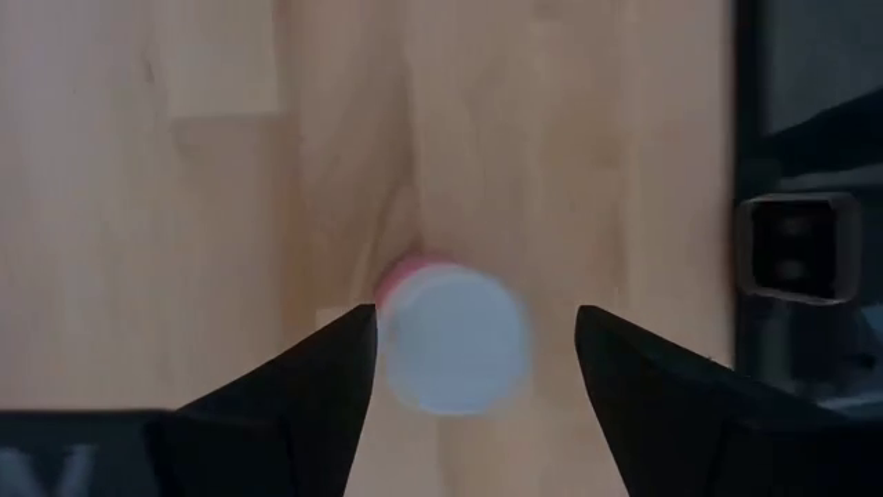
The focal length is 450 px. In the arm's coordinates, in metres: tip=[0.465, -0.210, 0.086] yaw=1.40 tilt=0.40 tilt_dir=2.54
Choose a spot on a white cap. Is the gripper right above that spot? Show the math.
White cap: at (455, 343)
Going straight down, the gripper lands at: (481, 327)
Error right in the image ≈ -0.007 m
Error up in the image ≈ -0.003 m
Image right, in the arm's axes = (cos(yaw), sin(yaw)) = (cos(1.40), sin(1.40)) = (0.170, 0.985)
Image up, in the arm's axes = (-sin(yaw), cos(yaw)) = (-0.985, 0.170)
Move = error right × image right + error up × image up = -0.007 × (0.170, 0.985) + (-0.003) × (-0.985, 0.170) = (0.002, -0.007) m
Target = tip + move = (0.465, -0.210) + (0.002, -0.007) = (0.467, -0.217) m
Distance to move = √(0.002² + (-0.007)²) = 0.007 m
Lined up (within 0.02 m)? 0.007 < 0.02, so yes
